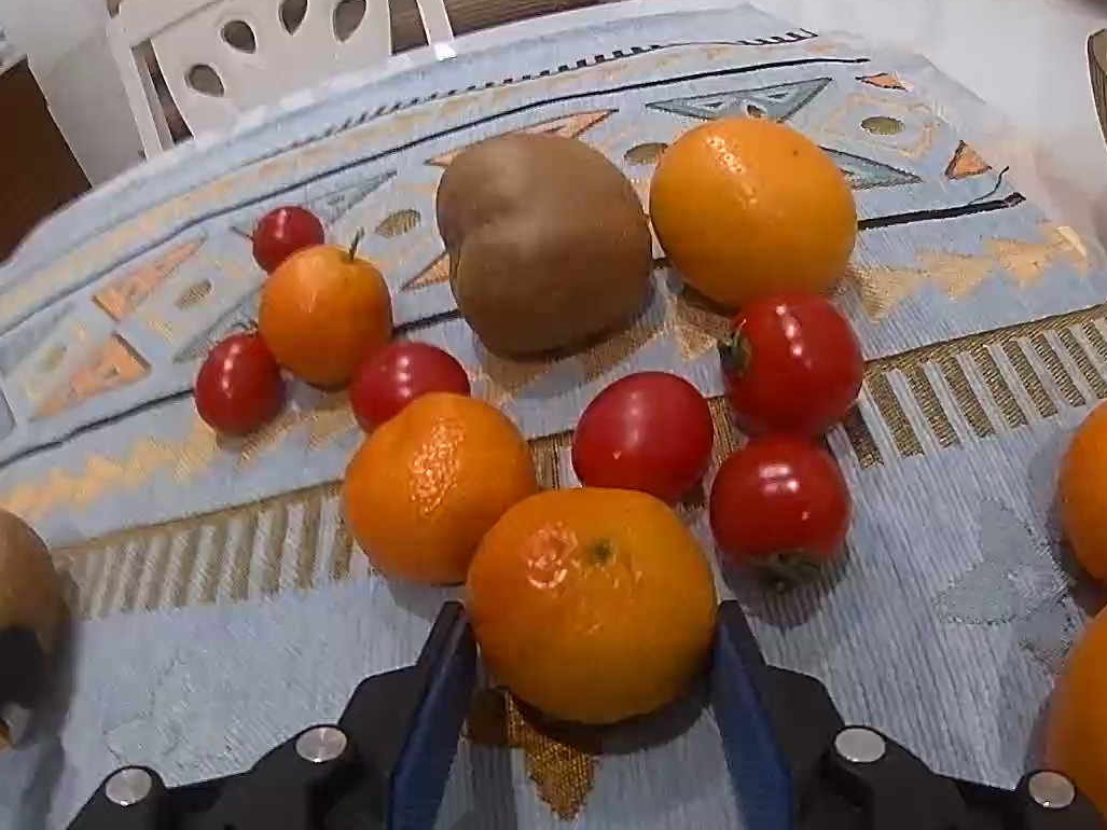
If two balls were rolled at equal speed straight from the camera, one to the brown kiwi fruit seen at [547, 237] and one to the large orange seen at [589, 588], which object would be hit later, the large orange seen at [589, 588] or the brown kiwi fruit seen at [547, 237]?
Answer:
the brown kiwi fruit
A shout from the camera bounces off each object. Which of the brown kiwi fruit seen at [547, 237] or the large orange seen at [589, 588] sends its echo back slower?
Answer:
the brown kiwi fruit
